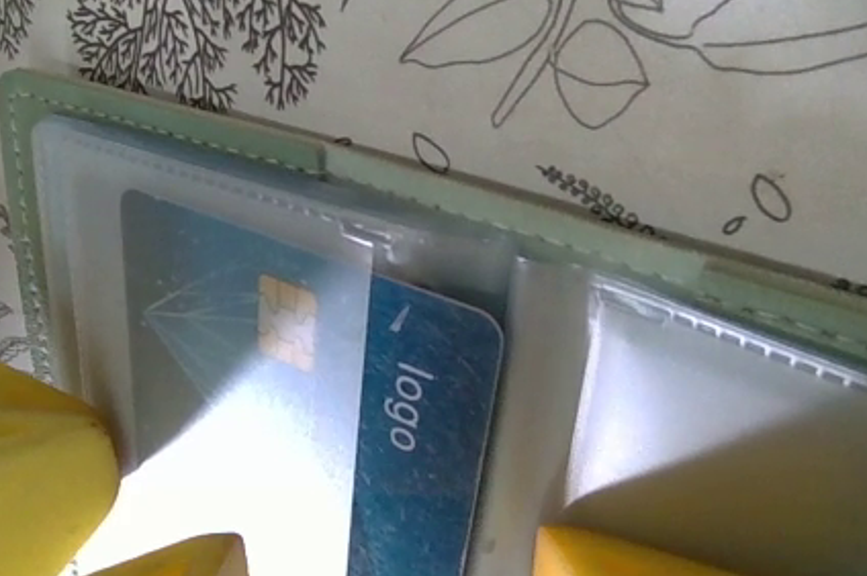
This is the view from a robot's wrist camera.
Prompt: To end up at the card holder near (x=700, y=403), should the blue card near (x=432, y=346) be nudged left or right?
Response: right

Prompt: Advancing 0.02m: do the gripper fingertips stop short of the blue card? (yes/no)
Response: no

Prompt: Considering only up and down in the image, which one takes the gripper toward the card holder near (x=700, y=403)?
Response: up

